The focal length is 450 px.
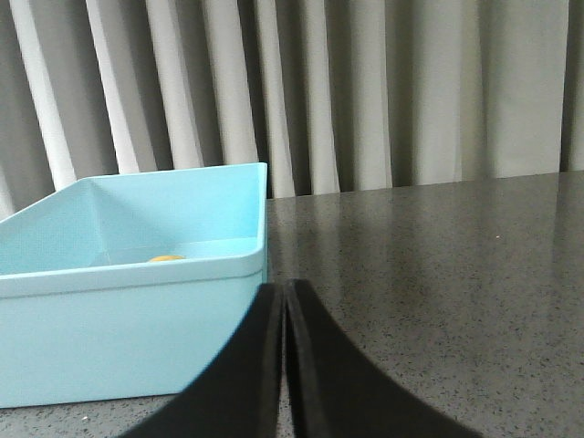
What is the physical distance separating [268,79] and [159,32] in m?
0.185

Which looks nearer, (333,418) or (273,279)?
(333,418)

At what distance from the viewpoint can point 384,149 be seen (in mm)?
776

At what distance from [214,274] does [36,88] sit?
617 mm

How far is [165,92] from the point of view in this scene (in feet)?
2.432

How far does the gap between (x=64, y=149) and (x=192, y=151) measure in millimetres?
208

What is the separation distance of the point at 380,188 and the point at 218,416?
756 mm

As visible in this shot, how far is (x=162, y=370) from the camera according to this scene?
0.300 m

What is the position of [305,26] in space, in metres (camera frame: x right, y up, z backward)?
(0.020, 0.274, -0.717)

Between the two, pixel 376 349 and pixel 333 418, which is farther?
pixel 376 349

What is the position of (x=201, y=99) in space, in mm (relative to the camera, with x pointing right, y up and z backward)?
(-156, 170, -765)

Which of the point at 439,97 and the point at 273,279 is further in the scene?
the point at 439,97

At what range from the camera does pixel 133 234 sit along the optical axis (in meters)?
0.590

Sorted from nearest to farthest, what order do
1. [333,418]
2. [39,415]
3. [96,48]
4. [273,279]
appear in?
[333,418], [39,415], [273,279], [96,48]

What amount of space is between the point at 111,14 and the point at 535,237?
2.225 ft

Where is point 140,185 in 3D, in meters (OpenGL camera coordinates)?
(-0.194, 0.017, -0.575)

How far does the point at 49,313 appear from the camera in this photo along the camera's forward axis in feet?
0.922

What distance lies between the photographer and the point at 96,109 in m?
0.778

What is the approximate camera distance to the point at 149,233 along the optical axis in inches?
23.28

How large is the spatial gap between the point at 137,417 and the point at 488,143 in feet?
2.372

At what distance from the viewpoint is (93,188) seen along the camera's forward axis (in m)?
0.571

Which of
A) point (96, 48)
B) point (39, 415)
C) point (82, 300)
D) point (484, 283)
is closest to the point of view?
point (82, 300)

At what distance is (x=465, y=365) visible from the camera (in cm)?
31.8
